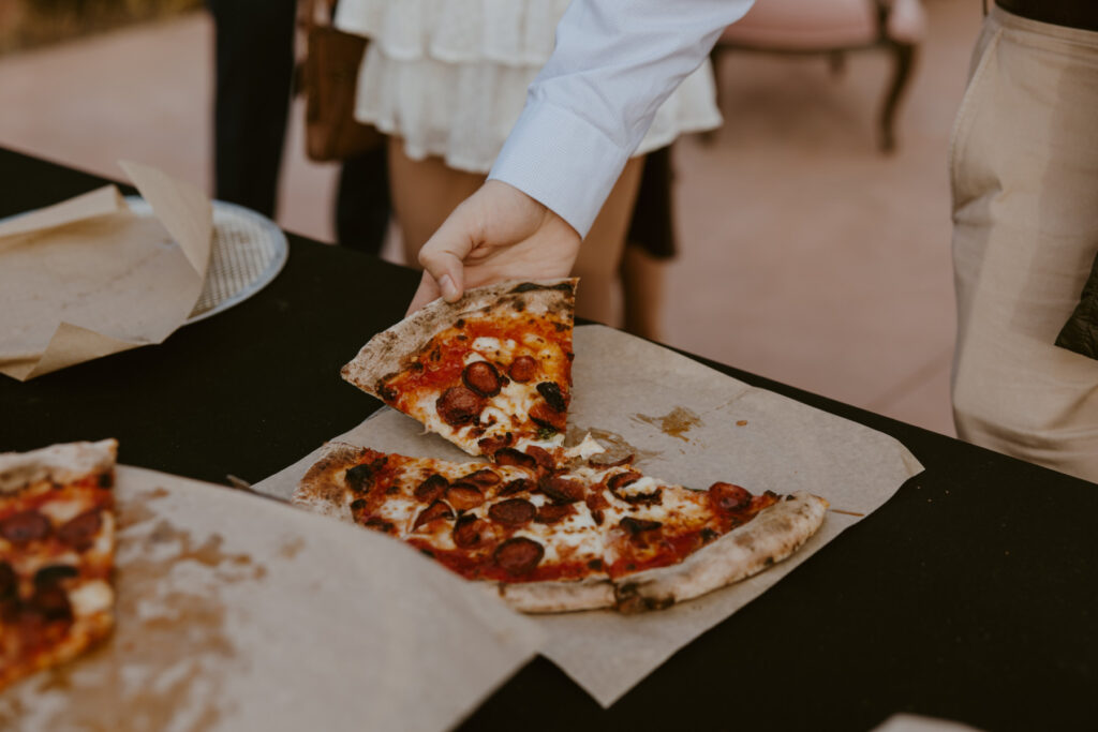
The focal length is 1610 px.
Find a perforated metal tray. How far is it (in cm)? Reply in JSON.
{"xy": [234, 256], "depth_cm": 115.5}
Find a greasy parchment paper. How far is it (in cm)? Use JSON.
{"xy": [682, 452], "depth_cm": 95.0}
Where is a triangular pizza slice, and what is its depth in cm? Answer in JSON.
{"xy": [478, 367], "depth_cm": 98.9}
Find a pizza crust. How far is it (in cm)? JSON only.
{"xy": [444, 317], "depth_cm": 100.0}
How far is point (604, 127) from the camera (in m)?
1.075
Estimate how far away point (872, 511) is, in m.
0.894
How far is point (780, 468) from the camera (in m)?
0.935
